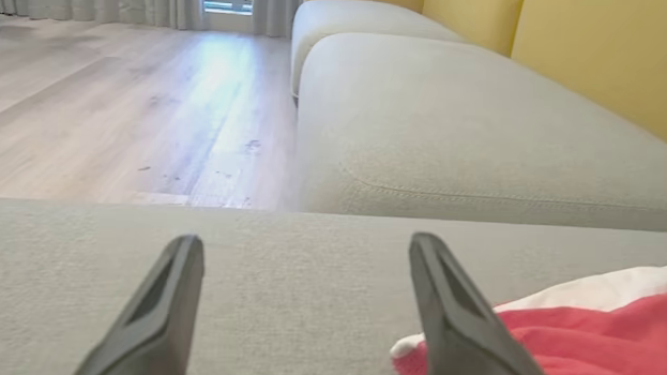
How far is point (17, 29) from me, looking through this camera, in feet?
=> about 9.9 feet
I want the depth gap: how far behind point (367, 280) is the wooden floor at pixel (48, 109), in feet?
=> about 4.6 feet
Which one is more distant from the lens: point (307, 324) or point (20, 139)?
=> point (20, 139)
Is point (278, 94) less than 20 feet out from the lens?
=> yes
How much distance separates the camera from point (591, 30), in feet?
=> about 3.9 feet
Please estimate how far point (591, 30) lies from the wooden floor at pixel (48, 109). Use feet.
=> about 5.4 feet
